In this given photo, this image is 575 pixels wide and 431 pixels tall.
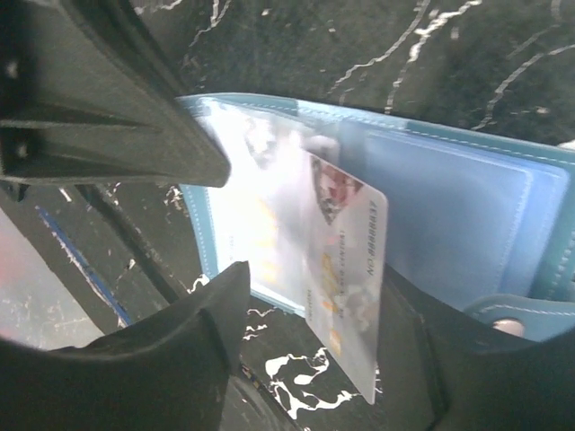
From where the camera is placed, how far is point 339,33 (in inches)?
5.10

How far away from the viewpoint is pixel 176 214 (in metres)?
0.222

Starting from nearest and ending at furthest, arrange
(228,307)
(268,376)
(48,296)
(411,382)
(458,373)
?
(458,373) → (411,382) → (228,307) → (268,376) → (48,296)

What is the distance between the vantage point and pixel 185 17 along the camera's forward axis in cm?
16.5

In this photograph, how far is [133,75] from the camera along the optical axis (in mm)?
132

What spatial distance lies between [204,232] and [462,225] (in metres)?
0.123

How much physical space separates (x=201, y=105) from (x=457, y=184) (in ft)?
0.331

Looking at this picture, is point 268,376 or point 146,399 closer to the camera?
point 146,399

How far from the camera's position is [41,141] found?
0.146 metres

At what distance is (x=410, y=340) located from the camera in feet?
0.302

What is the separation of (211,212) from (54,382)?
0.143 metres

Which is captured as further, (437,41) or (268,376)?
(268,376)

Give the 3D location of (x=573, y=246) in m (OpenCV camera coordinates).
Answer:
(0.085, 0.009, 0.109)

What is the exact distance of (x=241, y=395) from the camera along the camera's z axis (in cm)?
26.8

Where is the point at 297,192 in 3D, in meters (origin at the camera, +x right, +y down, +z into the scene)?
(0.004, -0.009, 0.153)

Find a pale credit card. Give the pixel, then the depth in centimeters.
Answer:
[348,269], 13.6 centimeters

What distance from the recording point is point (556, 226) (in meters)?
0.109

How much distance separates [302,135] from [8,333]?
0.598m
